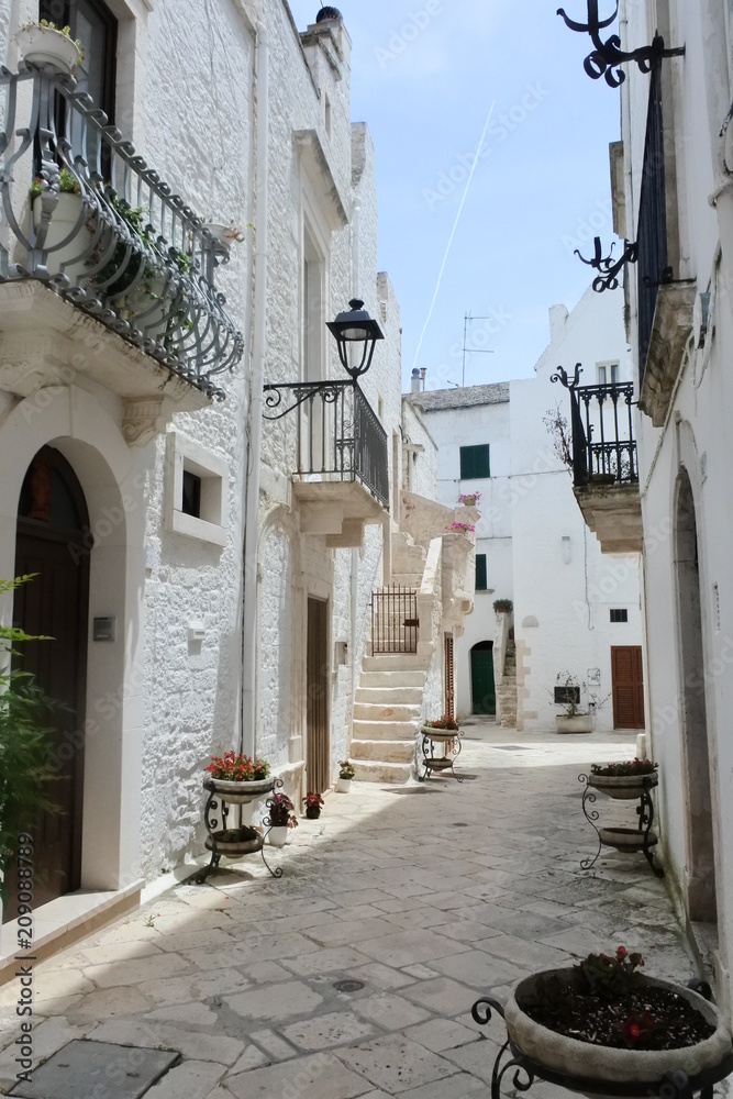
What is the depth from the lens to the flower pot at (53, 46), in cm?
412.1
